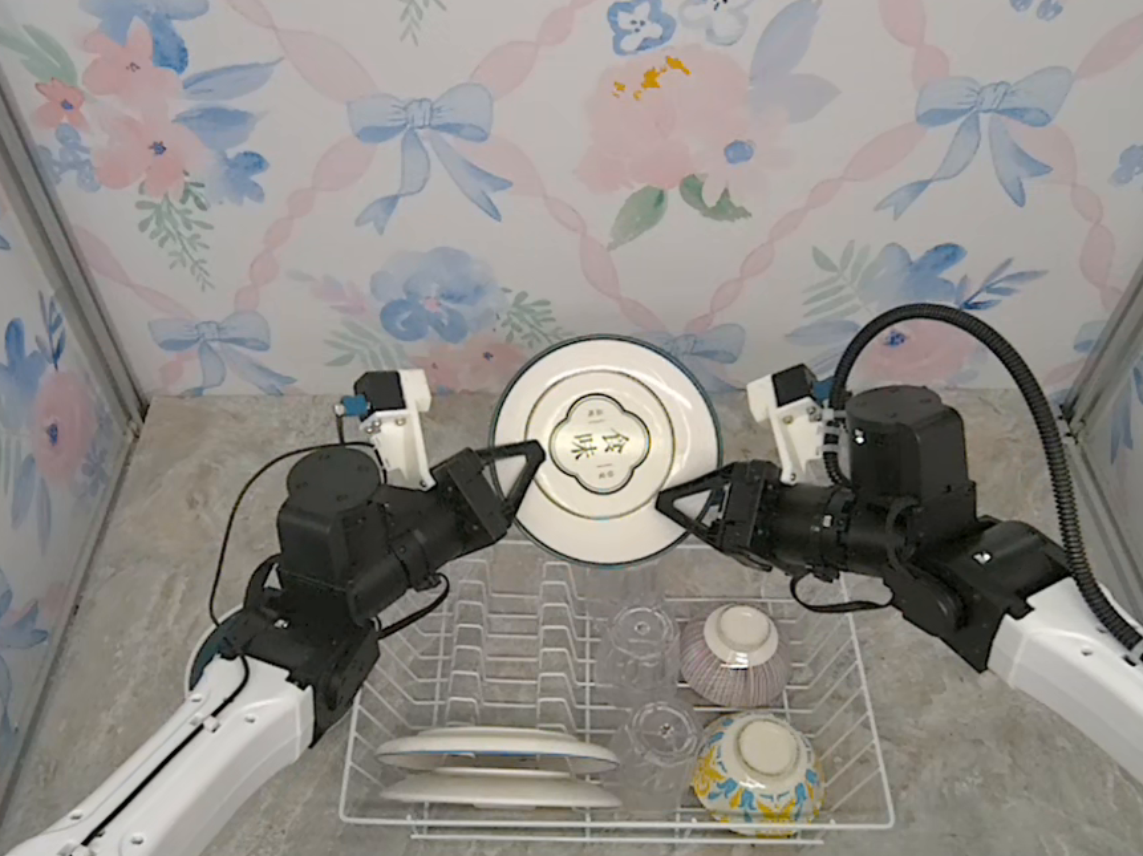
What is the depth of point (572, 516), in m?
0.760
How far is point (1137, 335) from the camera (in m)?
1.124
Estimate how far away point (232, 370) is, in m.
1.225
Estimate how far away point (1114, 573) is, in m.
1.092
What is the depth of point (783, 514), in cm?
67.7
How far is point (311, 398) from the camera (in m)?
1.231
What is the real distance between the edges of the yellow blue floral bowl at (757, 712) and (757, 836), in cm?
10.6
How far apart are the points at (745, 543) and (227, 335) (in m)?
0.769
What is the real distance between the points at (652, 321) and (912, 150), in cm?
33.0
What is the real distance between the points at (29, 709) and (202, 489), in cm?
29.5
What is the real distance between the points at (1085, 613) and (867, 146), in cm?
62.3
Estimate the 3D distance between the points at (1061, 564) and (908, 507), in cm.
8.8
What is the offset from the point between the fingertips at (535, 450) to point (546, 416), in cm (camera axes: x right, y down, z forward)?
0.8, -2.6, -0.3
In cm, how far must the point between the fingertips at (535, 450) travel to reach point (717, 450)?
14.0
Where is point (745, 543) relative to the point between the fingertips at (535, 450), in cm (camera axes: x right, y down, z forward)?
14.2, 6.9, -10.3
